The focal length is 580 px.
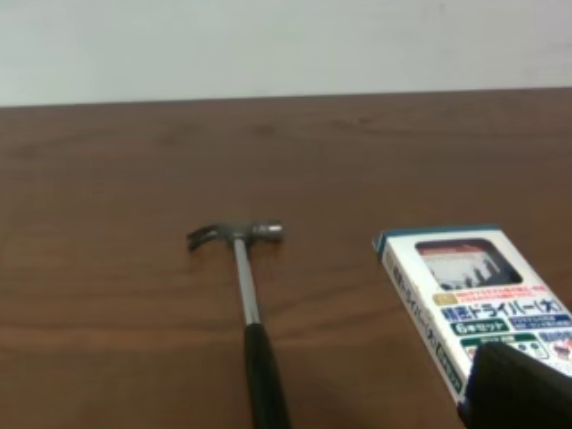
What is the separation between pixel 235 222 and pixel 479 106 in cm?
33.3

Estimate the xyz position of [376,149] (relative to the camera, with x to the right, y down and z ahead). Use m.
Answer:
(0.078, -0.059, 0.537)

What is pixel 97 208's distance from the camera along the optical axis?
1.408 ft

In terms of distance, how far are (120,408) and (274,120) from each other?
0.355 metres

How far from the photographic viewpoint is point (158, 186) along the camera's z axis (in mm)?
460

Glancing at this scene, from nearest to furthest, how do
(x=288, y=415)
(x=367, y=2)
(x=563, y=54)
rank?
1. (x=288, y=415)
2. (x=367, y=2)
3. (x=563, y=54)

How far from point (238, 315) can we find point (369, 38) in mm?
373

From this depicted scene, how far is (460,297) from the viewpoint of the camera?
34.3 centimetres

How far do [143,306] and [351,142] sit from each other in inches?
10.91

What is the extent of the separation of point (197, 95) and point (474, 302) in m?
0.374

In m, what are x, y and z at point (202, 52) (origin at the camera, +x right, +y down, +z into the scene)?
(-0.085, -0.166, 0.582)

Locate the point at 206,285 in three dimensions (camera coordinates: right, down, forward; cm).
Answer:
(-5.1, 4.5, 36.8)

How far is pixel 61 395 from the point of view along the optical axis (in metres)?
0.288

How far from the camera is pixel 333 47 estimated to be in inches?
23.93

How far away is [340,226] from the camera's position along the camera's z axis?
1.420 ft

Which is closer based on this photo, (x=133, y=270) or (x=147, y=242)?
(x=133, y=270)

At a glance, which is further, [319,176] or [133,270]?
[319,176]

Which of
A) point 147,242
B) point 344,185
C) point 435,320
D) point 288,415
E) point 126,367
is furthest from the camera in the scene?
point 344,185

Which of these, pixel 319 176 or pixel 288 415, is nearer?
pixel 288 415

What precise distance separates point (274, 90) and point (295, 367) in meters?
0.371

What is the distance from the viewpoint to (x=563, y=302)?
0.384 meters

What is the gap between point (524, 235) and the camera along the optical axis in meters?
0.441

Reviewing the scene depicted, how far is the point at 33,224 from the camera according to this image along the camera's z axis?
405 millimetres
